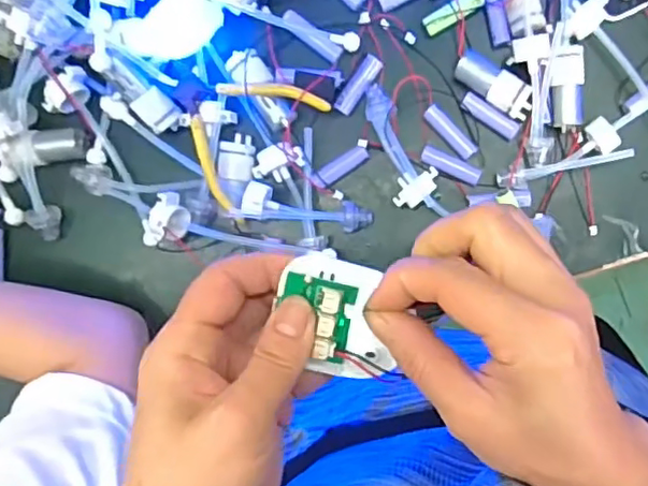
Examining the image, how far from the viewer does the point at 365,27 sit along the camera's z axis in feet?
1.731

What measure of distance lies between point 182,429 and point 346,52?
37.4cm

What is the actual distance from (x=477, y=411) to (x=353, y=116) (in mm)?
348

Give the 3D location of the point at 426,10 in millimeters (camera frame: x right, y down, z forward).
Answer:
(86, -182, 517)

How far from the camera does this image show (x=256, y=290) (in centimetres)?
26.9

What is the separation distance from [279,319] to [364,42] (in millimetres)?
338

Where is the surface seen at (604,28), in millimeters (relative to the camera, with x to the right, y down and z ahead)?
(231, -175, 503)

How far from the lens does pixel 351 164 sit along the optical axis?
0.523 m

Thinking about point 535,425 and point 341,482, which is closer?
point 535,425

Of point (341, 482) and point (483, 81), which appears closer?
point (341, 482)

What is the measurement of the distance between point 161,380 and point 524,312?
0.131 metres

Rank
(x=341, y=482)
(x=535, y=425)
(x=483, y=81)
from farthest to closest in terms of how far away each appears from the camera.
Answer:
(x=483, y=81), (x=341, y=482), (x=535, y=425)

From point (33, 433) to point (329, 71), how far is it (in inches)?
13.10

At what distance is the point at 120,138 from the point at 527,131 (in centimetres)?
32.2

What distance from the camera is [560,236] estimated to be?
510 millimetres

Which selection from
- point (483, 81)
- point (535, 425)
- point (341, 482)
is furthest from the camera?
point (483, 81)

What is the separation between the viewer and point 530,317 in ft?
0.659

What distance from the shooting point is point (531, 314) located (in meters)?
0.201

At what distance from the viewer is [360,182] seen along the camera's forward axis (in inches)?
21.00

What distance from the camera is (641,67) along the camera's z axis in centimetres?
49.7

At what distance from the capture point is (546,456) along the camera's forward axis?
0.686 ft

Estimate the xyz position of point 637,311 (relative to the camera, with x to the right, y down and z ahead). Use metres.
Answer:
(0.689, 0.148, 1.276)
